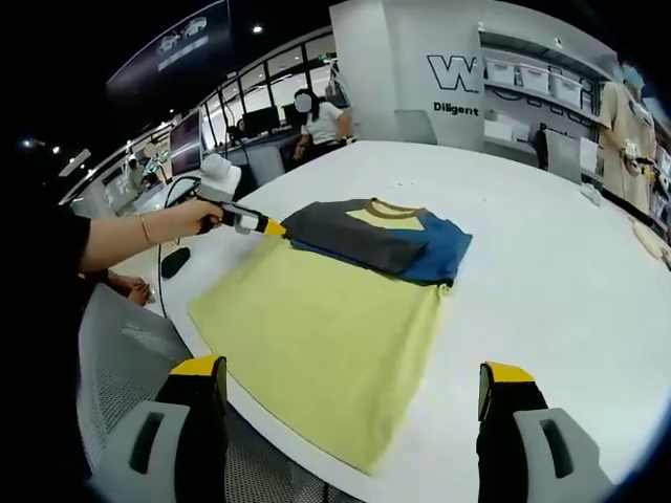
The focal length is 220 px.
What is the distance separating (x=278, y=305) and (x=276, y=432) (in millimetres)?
175

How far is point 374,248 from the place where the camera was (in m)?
0.352

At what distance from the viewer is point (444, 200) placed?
46.7 centimetres

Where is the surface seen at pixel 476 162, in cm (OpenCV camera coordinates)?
(49.7, -38.6, 68.8)

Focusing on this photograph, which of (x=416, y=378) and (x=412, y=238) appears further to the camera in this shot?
(x=412, y=238)

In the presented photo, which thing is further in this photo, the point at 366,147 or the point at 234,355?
the point at 366,147

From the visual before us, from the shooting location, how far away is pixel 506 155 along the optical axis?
5.169 feet

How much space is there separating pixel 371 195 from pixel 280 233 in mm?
246

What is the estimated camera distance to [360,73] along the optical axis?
1.817 m

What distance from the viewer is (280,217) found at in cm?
50.7

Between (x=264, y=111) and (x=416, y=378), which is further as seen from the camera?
(x=264, y=111)

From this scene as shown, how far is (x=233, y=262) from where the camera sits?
397 millimetres

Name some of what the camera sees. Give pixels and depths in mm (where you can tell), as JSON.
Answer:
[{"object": "grey mesh chair", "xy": [115, 335]}, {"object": "garment", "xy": [367, 236], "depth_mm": 382}]

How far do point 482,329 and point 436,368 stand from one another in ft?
0.256

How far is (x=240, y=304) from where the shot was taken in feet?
1.012

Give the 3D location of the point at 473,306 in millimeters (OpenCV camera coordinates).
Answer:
(162, 57, 249)

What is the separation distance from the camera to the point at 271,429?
170 millimetres

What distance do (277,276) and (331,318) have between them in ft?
0.426
